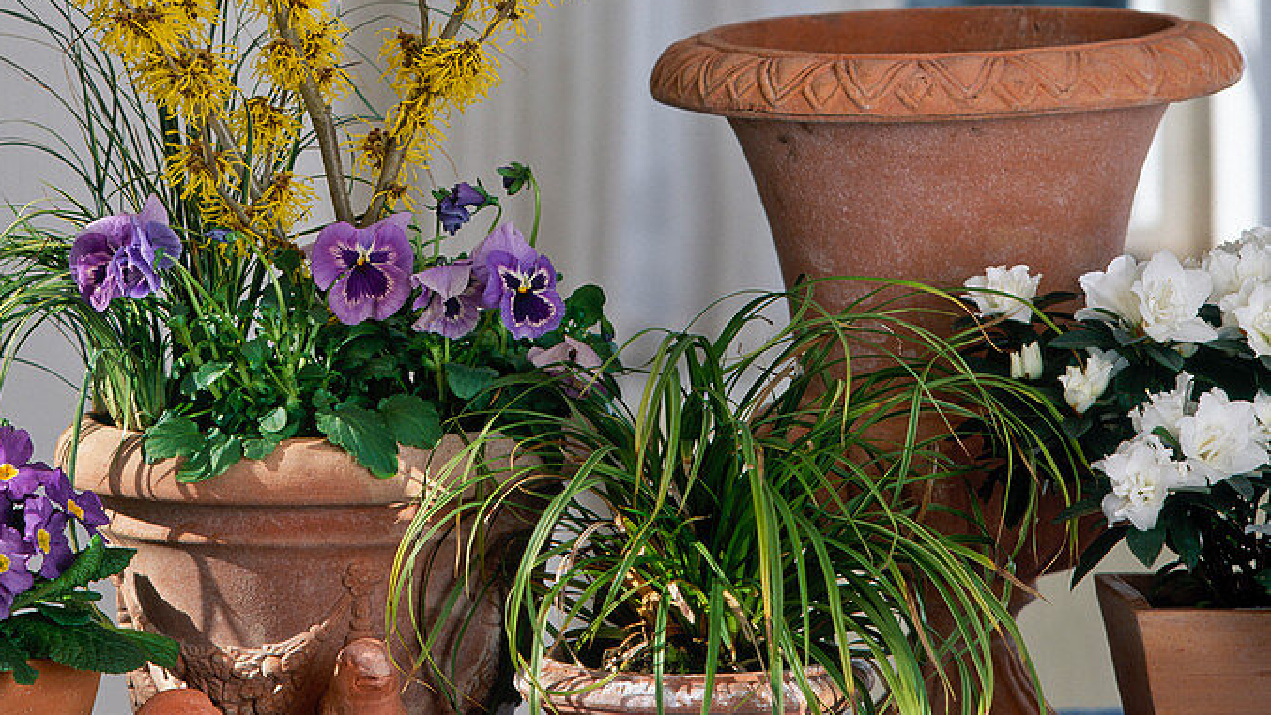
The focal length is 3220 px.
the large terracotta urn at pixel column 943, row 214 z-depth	156.7 centimeters
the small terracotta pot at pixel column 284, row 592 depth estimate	148.0 centimeters
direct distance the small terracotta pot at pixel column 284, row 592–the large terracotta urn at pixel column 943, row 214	37.0 centimeters
